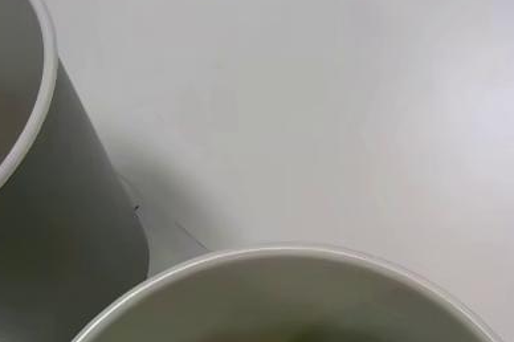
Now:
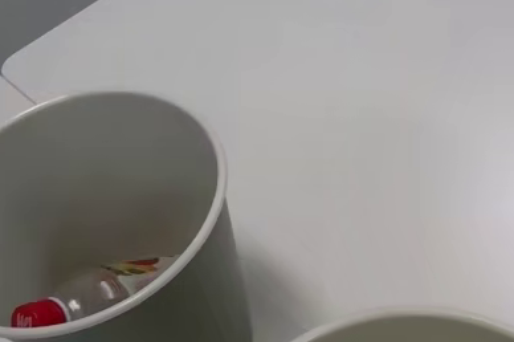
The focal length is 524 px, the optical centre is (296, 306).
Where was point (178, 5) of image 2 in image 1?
out of view
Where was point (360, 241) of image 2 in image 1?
[272, 146]
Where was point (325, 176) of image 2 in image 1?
[233, 67]
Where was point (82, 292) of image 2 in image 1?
out of view
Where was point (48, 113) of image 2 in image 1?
out of view
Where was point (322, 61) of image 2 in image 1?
out of view
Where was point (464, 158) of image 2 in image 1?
[394, 45]
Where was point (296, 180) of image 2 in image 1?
[199, 71]
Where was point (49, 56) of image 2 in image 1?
out of view
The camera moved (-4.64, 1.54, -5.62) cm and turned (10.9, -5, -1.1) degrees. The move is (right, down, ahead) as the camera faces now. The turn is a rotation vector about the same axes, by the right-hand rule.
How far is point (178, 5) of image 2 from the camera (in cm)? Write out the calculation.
Same point in image 1: out of view, so can't triangulate
Depth by eye ≈ 83.2 cm
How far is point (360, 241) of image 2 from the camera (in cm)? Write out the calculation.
Same point in image 1: (272, 146)
Lens distortion: small
With the camera's turn undone = (272, 146) rotated by (-10.9, 5, 1.1) degrees = (320, 250)
Parallax in x = 320 − 360 = -40 px
Pixels from centre = 320 − 296 = 24 px
Depth = (focal length × move right − pixels from centre × move ahead) ÷ parallax = (524 × (-4.64) − 24 × (-5.62)) ÷ (-40) = (-2431.36 − (-134.88)) ÷ (-40) = -2296.48 ÷ (-40) = 57.4 cm
